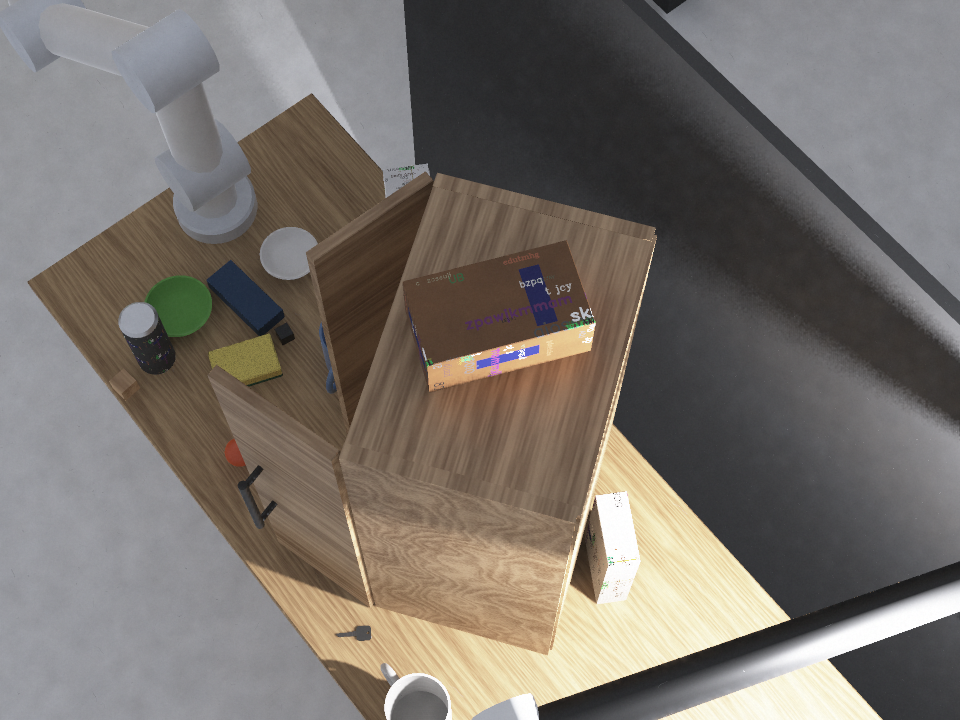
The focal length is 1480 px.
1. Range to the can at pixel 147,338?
About 1.97 m
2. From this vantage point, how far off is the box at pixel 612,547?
About 1.79 m
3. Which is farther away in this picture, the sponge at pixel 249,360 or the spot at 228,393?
The sponge at pixel 249,360
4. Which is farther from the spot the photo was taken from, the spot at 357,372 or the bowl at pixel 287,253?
The bowl at pixel 287,253
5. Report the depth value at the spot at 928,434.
About 1.75 m
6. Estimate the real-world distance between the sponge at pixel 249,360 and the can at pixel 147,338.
About 0.15 m
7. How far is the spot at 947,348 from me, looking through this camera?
About 1.60 m
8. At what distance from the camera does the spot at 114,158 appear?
About 3.17 m
